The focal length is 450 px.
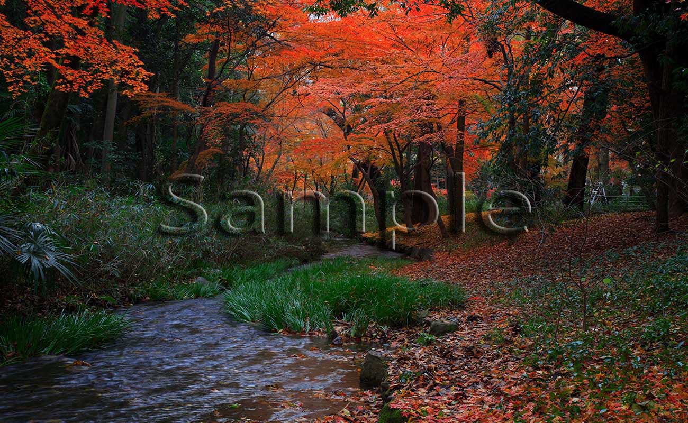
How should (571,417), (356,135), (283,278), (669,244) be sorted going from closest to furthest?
(571,417) < (669,244) < (283,278) < (356,135)

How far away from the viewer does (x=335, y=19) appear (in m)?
14.1

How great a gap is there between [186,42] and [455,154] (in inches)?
406

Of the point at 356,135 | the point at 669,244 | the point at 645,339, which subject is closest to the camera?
the point at 645,339

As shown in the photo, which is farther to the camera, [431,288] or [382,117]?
[382,117]

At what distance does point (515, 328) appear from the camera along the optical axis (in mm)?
5734

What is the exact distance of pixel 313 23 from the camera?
46.1 feet

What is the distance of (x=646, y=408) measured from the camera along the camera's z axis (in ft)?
9.80

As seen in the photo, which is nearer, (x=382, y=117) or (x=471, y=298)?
(x=471, y=298)

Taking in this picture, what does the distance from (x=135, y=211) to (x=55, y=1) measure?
16.3ft

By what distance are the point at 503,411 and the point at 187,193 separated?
40.4ft

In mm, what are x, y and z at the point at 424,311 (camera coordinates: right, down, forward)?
(1330, 1653, 7387)

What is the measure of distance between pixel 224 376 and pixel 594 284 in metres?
5.10

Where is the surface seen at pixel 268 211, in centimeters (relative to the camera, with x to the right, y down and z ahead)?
(-247, 1, 1470)

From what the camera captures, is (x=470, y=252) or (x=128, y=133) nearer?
(x=470, y=252)

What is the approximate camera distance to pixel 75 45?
10.1m

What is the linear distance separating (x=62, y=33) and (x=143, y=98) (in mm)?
4977

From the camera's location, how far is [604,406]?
3.11 meters

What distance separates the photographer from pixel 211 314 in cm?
812

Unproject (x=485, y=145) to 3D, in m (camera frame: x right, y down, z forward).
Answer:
(4.27, -2.00, 13.52)

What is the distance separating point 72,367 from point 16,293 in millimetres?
1994

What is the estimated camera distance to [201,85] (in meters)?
21.0

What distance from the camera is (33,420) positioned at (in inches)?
156
